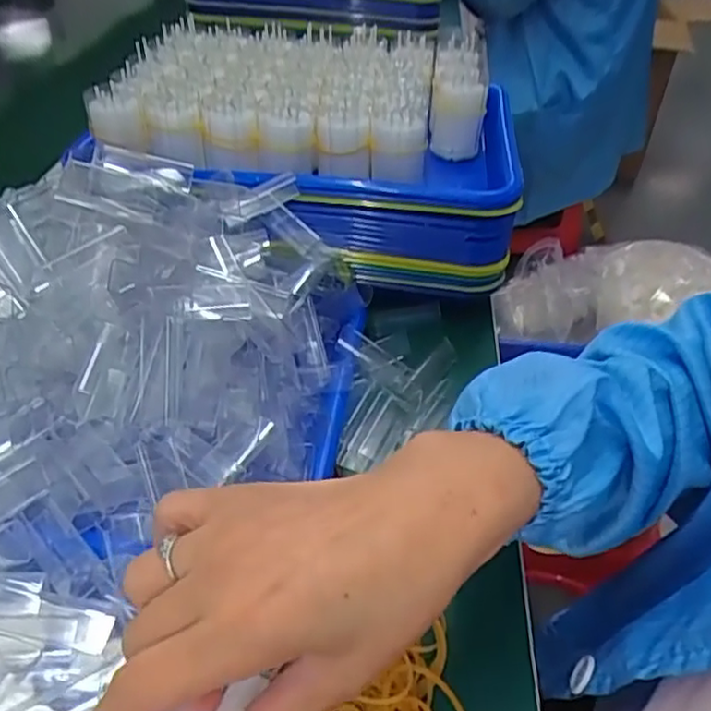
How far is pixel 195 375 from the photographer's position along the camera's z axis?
342mm

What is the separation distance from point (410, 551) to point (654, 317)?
163.8 centimetres

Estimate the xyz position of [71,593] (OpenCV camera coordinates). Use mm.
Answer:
(-121, 102, 283)

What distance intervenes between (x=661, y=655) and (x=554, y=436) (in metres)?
0.101

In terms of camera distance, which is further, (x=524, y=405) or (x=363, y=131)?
(x=363, y=131)

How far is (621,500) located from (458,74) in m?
0.378

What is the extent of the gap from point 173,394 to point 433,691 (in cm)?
18.7

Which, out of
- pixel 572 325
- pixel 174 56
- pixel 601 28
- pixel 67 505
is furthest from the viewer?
pixel 572 325

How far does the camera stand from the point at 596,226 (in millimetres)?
2401

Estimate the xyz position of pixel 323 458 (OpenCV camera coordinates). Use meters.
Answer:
(-0.018, 0.057, 0.367)

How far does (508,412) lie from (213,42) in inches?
18.23

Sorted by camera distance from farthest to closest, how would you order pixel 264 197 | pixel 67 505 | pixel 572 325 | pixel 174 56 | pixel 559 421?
pixel 572 325
pixel 174 56
pixel 264 197
pixel 67 505
pixel 559 421

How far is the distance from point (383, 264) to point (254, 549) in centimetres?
29.8

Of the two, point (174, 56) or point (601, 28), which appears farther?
point (601, 28)

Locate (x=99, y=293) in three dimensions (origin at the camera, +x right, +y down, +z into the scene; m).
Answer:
(-0.135, -0.033, 0.350)

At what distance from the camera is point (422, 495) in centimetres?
23.7

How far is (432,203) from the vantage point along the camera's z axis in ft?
1.467

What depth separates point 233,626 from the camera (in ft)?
0.664

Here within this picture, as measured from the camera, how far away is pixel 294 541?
0.221 m

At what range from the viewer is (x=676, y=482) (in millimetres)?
315

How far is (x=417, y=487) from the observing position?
9.44 inches

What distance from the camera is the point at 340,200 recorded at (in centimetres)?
45.9

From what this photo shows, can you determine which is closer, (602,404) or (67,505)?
(602,404)
